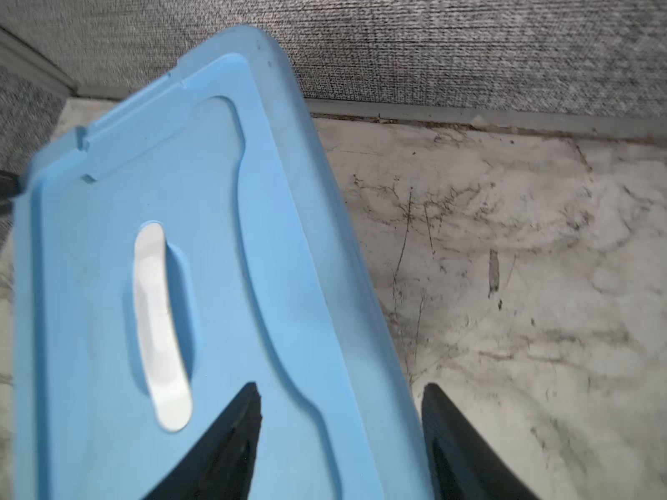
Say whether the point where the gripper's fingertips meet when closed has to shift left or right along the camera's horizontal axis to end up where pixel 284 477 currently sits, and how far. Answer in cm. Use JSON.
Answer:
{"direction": "left", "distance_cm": 2.4}

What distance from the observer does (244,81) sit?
7.13 inches

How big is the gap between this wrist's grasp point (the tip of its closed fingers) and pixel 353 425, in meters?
0.04

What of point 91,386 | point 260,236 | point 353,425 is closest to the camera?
point 353,425

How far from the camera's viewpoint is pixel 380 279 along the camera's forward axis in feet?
1.04

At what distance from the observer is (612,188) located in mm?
265

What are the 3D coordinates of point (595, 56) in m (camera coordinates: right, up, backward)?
(0.243, 0.169, -0.247)

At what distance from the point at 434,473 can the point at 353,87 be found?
39.4 centimetres

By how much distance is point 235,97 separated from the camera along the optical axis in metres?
0.18

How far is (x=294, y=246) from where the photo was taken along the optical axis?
0.15 meters

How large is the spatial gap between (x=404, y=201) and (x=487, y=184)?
0.09 meters

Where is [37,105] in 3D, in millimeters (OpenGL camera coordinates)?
(-617, 283, -593)

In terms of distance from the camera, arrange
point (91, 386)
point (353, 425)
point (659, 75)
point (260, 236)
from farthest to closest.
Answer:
point (659, 75), point (91, 386), point (260, 236), point (353, 425)

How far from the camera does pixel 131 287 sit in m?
0.18

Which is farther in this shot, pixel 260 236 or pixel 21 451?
pixel 21 451

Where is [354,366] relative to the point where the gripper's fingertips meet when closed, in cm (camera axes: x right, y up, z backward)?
(0.8, -0.2, -3.2)

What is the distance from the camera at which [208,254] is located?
16.7cm

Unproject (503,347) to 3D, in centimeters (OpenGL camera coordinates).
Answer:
(16.5, -8.8, -27.0)

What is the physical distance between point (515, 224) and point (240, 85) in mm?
281

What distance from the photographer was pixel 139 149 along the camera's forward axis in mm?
201

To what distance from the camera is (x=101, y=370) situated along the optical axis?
0.18m

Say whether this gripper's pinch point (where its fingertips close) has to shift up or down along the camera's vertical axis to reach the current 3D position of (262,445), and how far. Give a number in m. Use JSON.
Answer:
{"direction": "down", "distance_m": 0.041}

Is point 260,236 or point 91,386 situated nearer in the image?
point 260,236

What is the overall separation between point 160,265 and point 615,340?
0.37m

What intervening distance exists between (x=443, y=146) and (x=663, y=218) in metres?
0.21

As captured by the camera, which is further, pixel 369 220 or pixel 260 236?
pixel 369 220

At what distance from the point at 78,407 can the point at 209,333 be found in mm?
102
